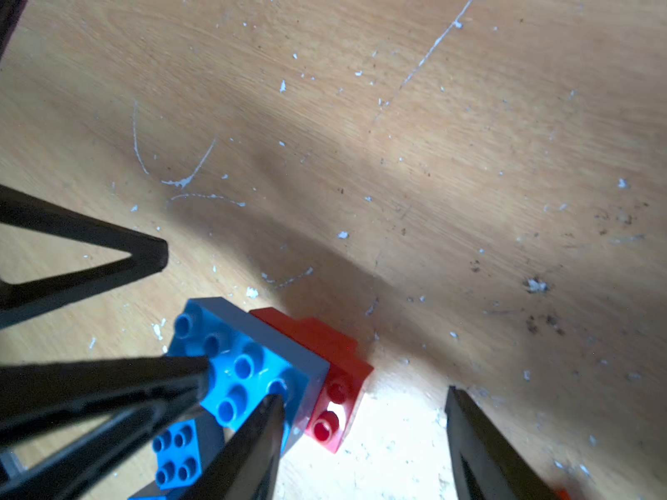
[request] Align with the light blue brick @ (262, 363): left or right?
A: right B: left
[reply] B
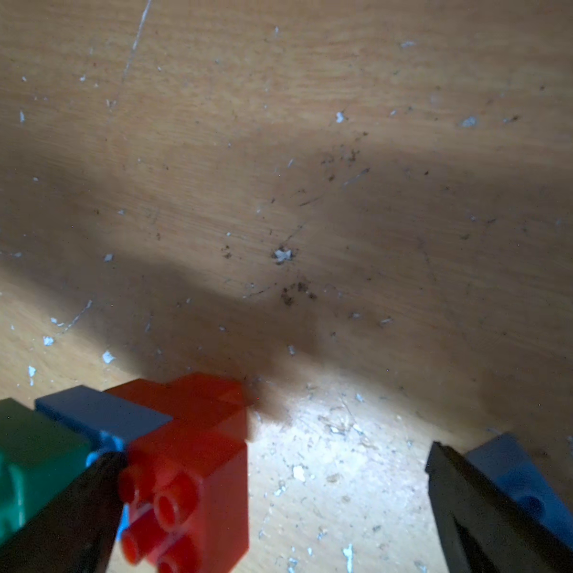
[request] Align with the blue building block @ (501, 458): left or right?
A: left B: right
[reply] B
